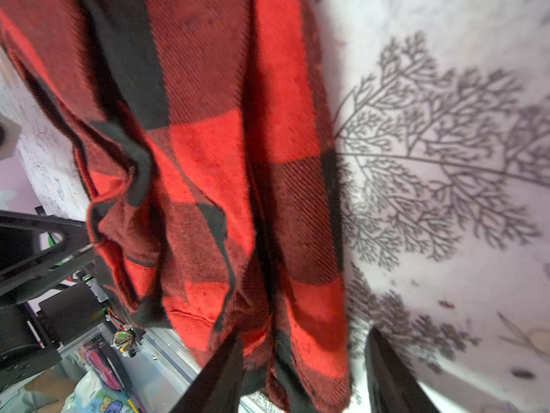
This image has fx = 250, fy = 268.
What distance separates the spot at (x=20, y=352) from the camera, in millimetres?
319 millimetres from the camera.
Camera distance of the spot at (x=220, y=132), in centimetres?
That's 7.2 centimetres.
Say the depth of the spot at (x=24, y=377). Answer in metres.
It's about 0.330 metres away.
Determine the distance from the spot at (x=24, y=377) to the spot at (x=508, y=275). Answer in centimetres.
About 46.7 centimetres.
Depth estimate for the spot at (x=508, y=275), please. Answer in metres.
0.055 metres.
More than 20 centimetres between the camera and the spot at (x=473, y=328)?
No.
